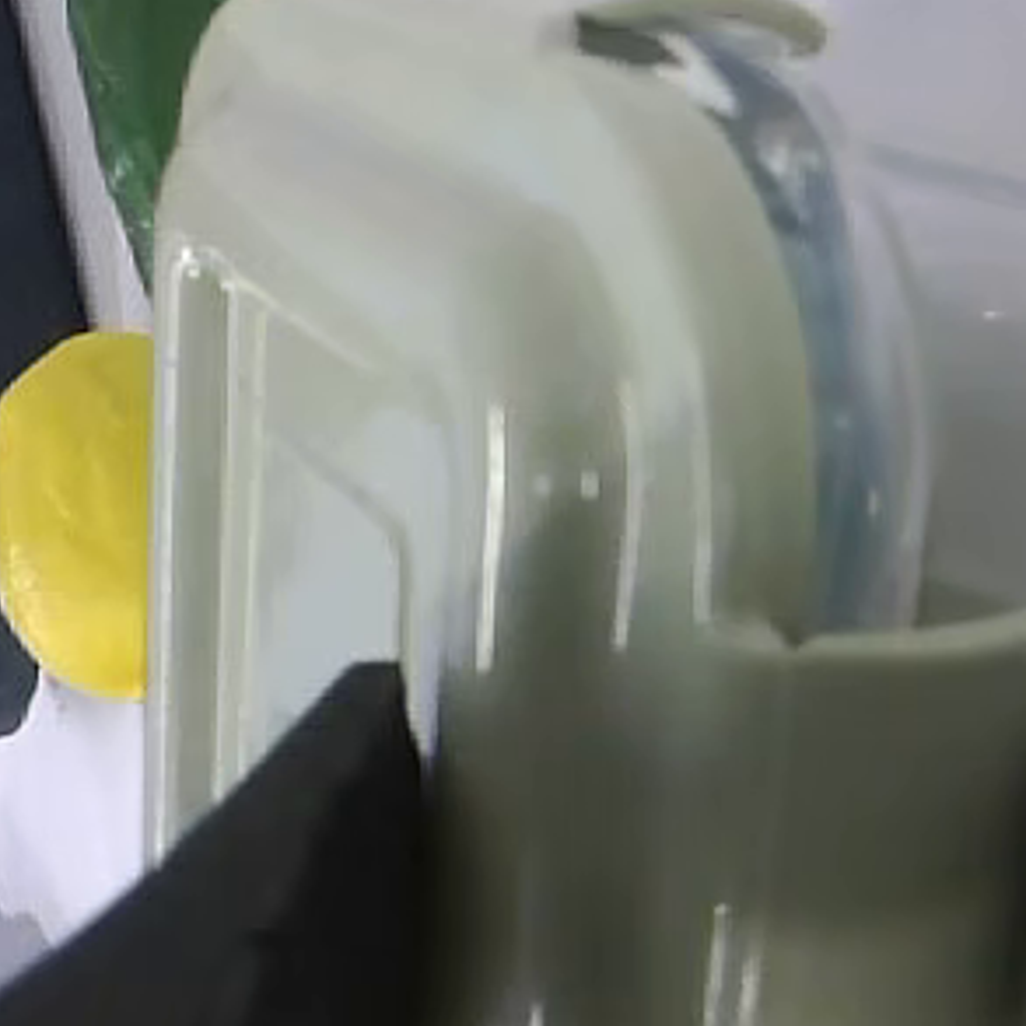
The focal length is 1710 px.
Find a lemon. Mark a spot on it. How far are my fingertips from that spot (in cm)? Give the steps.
Where the fingertips would meet: pixel (733, 776), depth ≈ 12.1 cm
Lemon: pixel (68, 428), depth ≈ 30.4 cm
Forward = object depth - fingertip depth = 30.4 - 12.1 = 18.3 cm
Right of the fingertips ≈ -11.9 cm
Down from the fingertips ≈ -2.3 cm
Straight-line distance = √(forward² + right² + down²) = √(18.3² + (-11.9)² + (-2.3)²) = 21.9 cm
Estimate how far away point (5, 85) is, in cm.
44.3
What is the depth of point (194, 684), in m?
0.157
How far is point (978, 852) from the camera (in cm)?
9.9
